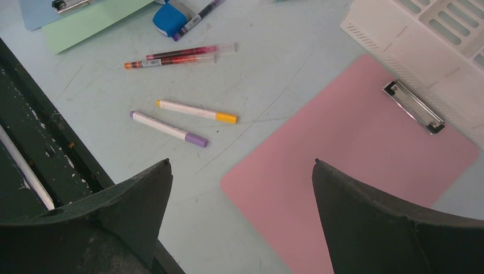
Operator: Sharing only one half of the picture, left or right, which half would mostly show the silver clip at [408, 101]?
Robot: right
Operator: Relative to the silver clip, is steering to the left a move toward or away from it?
Robot: away from
